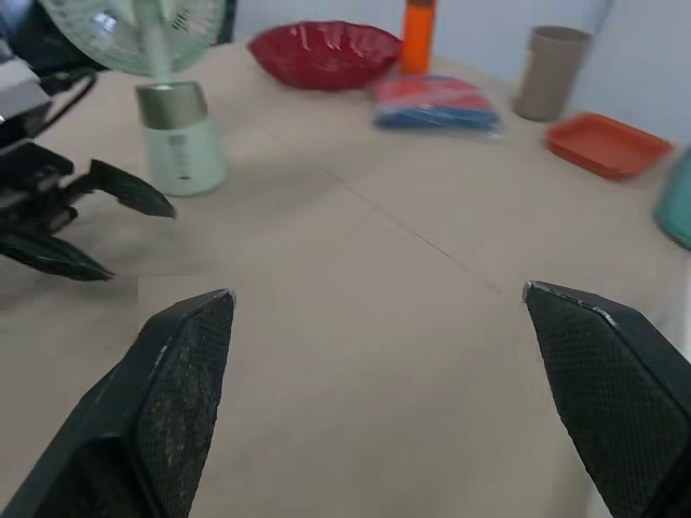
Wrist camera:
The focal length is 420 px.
What's the depth of point x=604, y=344 in this frame? Round it.

3 in.

Which is the more distant of point x=412, y=18 and point x=601, y=178?

Point x=412, y=18.

is point x=274, y=132 nearer to camera compared to point x=663, y=348
Return a boolean.

False

which of point x=195, y=419 and point x=51, y=271 does the camera see from farther away

Point x=51, y=271.

Distance from point x=604, y=344 to point x=601, y=178? Round it.

19 in.

